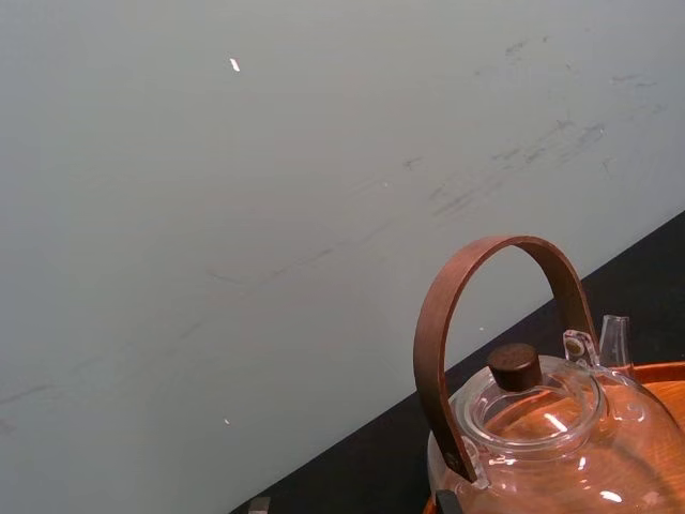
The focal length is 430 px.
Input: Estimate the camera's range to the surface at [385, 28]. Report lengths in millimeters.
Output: 381mm.
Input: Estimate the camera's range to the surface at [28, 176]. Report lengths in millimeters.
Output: 336mm.
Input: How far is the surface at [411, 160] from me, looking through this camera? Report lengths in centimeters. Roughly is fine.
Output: 41cm.
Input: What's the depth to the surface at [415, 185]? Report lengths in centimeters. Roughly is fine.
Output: 42cm.
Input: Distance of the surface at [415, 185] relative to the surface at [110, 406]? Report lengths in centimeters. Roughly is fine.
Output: 35cm.
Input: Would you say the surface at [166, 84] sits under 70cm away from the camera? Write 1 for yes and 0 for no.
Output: 1
